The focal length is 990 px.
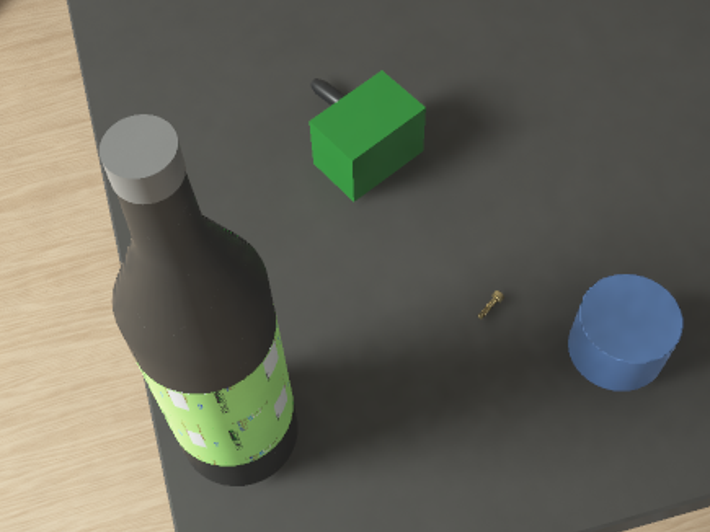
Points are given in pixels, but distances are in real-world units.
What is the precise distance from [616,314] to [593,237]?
94mm

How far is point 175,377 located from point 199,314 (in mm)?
48

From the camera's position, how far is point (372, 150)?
68.4 cm

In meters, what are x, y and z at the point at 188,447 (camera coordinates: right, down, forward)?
(-0.097, 0.106, 0.570)

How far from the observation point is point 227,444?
0.546 metres

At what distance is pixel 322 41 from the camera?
79.4cm

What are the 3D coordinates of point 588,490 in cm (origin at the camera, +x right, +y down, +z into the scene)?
(14.2, 13.7, 60.7)

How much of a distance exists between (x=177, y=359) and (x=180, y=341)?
1.1 centimetres

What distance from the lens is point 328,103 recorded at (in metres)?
0.757

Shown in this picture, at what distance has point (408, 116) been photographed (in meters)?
0.691

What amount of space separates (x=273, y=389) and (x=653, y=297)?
25.2 cm

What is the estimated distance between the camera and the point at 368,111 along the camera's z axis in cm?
69.4

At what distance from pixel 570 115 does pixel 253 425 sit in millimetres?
363

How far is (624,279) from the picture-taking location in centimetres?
62.9

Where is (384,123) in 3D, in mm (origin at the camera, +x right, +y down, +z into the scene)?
(20, -98, 688)

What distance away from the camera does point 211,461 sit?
57.2 cm

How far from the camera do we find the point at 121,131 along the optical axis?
0.374 metres

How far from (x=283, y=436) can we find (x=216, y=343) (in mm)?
155
